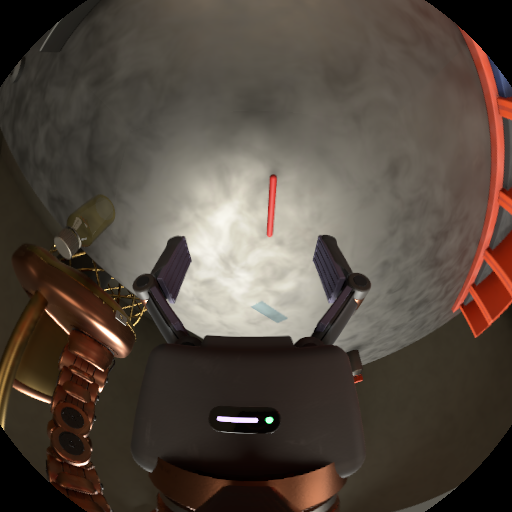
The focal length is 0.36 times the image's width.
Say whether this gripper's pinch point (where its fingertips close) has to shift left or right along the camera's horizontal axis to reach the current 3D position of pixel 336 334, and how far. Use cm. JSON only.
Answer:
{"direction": "right", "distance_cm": 4.2}

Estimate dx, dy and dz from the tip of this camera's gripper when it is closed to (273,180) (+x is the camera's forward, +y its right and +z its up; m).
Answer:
(0.047, 0.022, 0.073)

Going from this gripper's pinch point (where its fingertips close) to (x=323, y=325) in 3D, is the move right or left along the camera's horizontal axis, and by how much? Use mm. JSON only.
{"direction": "right", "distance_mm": 33}

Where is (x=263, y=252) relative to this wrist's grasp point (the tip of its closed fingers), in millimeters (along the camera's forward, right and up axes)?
(122, 14, -1)

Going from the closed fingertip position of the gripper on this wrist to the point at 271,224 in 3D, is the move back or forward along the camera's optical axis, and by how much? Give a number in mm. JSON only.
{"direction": "forward", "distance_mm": 82}

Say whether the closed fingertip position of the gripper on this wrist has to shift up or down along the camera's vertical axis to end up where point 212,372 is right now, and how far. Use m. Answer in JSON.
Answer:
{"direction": "down", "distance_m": 0.041}

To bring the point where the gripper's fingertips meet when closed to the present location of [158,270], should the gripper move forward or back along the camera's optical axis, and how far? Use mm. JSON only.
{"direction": "back", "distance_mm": 37}

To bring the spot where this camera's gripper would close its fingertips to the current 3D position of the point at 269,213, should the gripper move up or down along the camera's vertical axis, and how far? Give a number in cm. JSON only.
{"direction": "up", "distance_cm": 4.3}

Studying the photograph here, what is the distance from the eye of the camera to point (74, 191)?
0.18 metres

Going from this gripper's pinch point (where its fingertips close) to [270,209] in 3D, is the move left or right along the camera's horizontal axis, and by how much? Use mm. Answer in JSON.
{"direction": "right", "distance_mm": 20}

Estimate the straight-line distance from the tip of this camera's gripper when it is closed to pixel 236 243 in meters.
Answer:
0.12

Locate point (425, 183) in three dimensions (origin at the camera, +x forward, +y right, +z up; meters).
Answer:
(0.173, 0.246, 0.105)

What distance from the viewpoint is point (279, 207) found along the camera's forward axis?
214 mm

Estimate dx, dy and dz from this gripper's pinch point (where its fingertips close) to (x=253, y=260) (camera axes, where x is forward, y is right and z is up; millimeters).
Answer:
(131, 0, -13)

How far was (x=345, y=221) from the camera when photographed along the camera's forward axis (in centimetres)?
22.3

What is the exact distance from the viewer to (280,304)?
1.108 feet

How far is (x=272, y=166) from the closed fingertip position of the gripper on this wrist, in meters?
0.10

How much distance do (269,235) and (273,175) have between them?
0.247 ft
